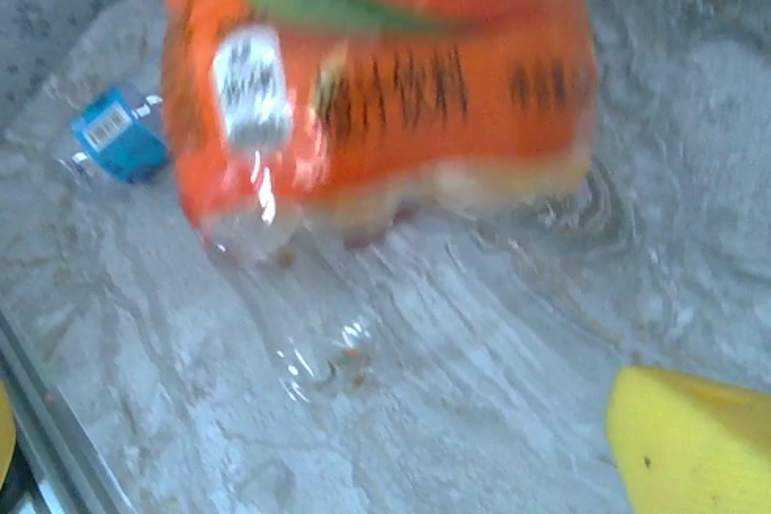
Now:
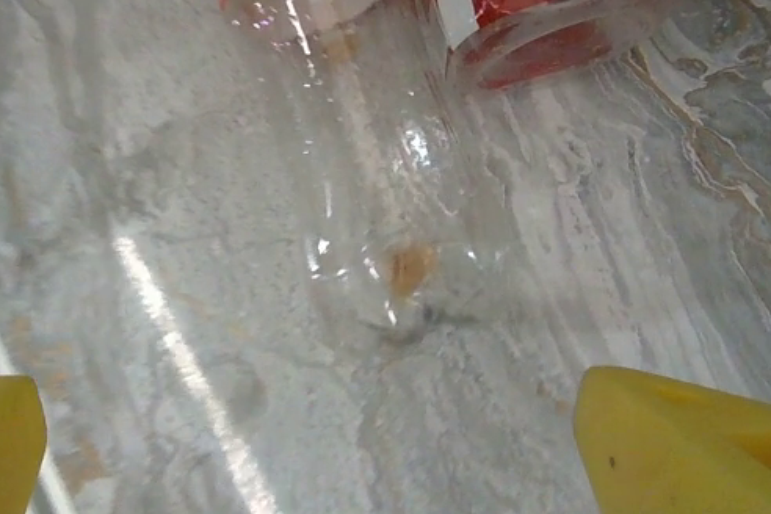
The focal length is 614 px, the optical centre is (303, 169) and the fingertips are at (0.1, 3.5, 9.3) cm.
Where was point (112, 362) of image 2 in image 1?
[203, 496]
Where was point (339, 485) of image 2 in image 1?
out of view
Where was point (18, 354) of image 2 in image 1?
out of view
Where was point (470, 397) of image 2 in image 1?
[408, 425]
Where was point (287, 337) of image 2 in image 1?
[298, 434]
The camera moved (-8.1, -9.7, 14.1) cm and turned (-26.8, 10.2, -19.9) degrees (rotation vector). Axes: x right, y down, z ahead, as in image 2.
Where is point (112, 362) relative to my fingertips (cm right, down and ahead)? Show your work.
In image 1: (203, 496)
Lens distortion: small
With the camera's turn undone = (203, 496) rotated by (26.8, -10.2, 19.9) degrees = (50, 128)
Parallax in y = 128 - 362 = -234 px
Pixels from centre = 128 - 169 = -41 px
Depth = (focal length × move down - pixels from centre × move ahead) / parallax = (614 × (-9.7) - (-41) × 14.1) / (-234) = (-5955.8 - (-578.1)) / (-234) = -5377.7 / (-234) = 23.0 cm
Right of the camera = (x - centre x) × depth / focal length = (112 - 303) × 23.0 / 614 = -7.2 cm
Down from the camera = (y - centre y) × depth / focal length = (362 - 169) × 23.0 / 614 = 7.2 cm
Offset = (right, down, depth) - fingertips = (-7.2, 7.2, 23.0) - (0.1, 3.5, 9.3) = (-7.3, 3.7, 13.7) cm
Between the fingers? no
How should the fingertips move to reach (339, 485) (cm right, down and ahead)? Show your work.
In image 1: out of view, so can't triangulate
Depth by eye ≈ 20.6 cm
Right of the camera = (x - centre x) × depth / focal length = (339 - 303) × 20.6 / 614 = 1.2 cm
Down from the camera = (y - centre y) × depth / focal length = (485 - 169) × 20.6 / 614 = 10.6 cm
Offset = (right, down, depth) - fingertips = (1.2, 10.6, 20.6) - (0.1, 3.5, 9.3) = (1.1, 7.1, 11.3) cm
Between the fingers? no
